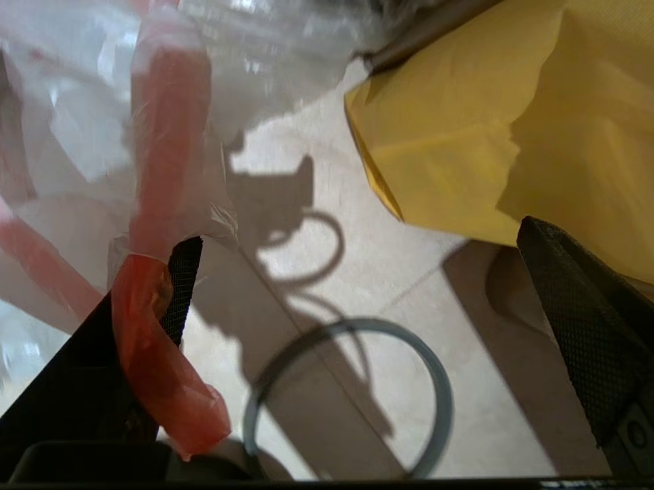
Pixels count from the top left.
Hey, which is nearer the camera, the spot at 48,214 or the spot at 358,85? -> the spot at 48,214
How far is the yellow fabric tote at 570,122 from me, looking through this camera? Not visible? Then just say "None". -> 10.0 inches
